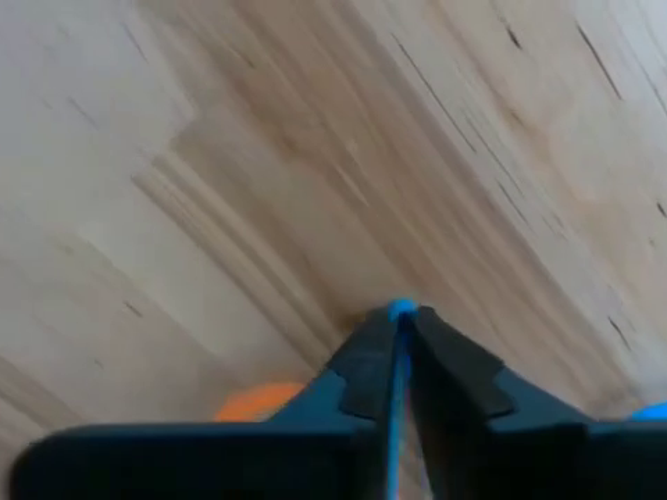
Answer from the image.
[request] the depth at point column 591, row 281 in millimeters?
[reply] 110 mm
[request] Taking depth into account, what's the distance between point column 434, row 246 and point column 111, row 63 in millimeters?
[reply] 79 mm
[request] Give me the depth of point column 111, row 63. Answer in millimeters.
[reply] 94 mm
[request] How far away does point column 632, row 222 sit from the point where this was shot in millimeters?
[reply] 107 mm
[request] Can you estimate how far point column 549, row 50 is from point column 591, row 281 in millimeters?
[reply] 57 mm
